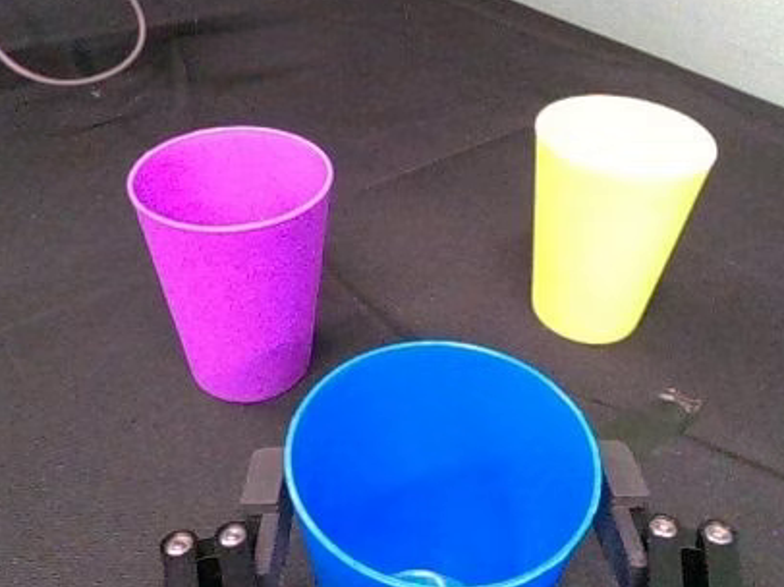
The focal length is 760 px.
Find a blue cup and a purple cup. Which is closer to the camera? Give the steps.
Blue cup: at (443, 466), depth ≈ 19.7 cm
Purple cup: at (232, 199), depth ≈ 27.7 cm
Compare the depths: 19.7 < 27.7
Answer: blue cup
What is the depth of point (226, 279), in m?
0.227
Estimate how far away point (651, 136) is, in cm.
27.8
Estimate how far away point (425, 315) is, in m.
0.312
